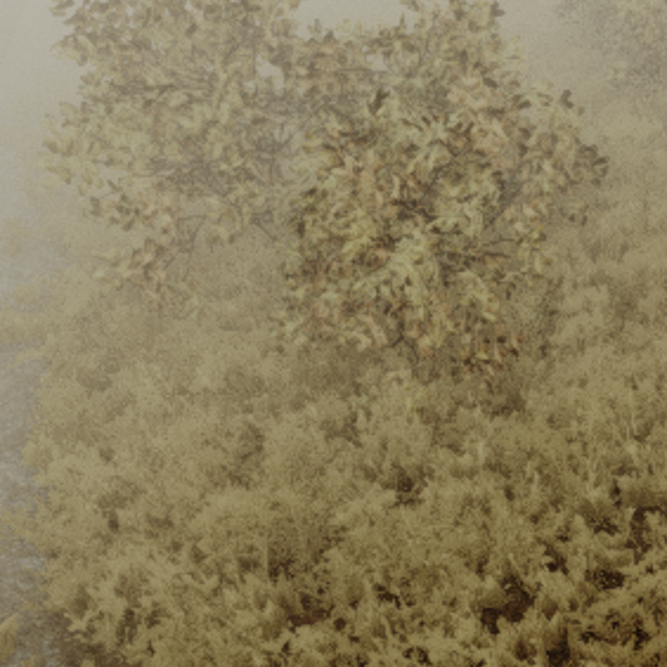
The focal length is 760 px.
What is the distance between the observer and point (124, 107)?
8.38 meters

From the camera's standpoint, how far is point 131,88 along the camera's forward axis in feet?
27.4

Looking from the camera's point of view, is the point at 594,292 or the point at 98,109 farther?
the point at 98,109

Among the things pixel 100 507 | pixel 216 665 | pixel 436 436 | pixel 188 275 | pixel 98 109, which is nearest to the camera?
pixel 216 665

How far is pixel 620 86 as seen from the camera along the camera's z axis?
1119 cm

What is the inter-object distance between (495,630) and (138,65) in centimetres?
636

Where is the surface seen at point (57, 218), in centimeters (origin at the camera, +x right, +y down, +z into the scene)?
(-364, -152, 1171)

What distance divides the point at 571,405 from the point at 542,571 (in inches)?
54.4

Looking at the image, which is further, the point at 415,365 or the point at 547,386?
the point at 415,365

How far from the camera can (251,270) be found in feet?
30.1

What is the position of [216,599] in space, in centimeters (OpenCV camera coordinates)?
(-73, 179, 519)

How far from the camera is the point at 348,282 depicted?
604 centimetres

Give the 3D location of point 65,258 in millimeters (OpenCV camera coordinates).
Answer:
(-3423, -929, 11221)

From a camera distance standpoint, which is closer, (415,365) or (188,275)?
(415,365)

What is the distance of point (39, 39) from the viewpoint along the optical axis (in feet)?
92.1

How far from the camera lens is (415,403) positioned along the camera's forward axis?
613 centimetres

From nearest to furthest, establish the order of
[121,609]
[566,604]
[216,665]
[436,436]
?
[566,604] < [216,665] < [121,609] < [436,436]

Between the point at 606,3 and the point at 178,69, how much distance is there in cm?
647

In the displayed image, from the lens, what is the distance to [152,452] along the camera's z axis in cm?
677

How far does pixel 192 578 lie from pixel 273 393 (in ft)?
6.49

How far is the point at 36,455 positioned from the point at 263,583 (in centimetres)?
292

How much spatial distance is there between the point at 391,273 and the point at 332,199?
2.21 feet

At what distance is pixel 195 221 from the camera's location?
10827 mm
